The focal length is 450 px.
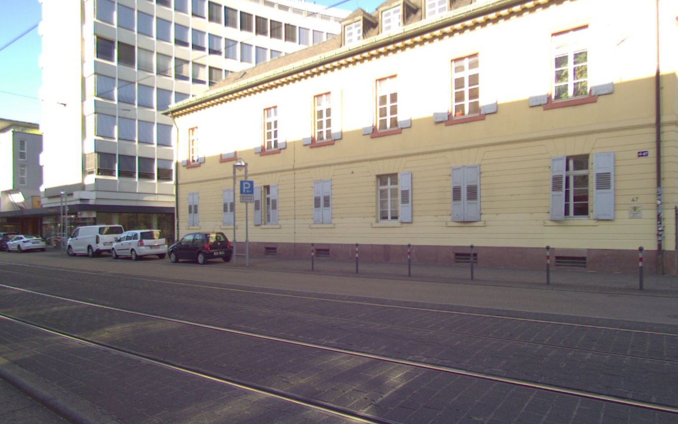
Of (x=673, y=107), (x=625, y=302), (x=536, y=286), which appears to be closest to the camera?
(x=625, y=302)

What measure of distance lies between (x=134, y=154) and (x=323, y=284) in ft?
108

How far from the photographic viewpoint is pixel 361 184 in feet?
64.5

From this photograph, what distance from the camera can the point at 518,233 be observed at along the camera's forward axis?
611 inches

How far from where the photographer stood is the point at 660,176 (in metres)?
13.1

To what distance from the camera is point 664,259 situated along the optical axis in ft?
42.6

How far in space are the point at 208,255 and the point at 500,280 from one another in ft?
42.2

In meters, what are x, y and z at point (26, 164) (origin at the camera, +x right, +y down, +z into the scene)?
(-35.76, -5.34, 50.18)

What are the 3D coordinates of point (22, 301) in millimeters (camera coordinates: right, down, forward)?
(-6654, 1838, 9126)

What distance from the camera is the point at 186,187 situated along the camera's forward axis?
2795cm

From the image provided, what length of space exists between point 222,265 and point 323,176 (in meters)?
6.11

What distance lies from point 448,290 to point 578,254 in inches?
238

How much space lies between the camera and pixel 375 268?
675 inches

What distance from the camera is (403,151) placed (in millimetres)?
18311

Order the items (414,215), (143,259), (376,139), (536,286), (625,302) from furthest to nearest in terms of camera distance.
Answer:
1. (143,259)
2. (376,139)
3. (414,215)
4. (536,286)
5. (625,302)

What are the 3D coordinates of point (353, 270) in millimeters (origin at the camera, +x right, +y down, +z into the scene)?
(513, 2121, 16633)

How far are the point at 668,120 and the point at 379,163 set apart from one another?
979 cm

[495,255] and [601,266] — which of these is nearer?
[601,266]

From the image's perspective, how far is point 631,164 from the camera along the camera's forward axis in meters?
13.6

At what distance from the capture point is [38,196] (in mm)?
50894

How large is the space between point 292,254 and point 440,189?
8341 millimetres

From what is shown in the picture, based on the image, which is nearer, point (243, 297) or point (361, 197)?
point (243, 297)

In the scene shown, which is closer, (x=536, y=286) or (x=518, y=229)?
(x=536, y=286)
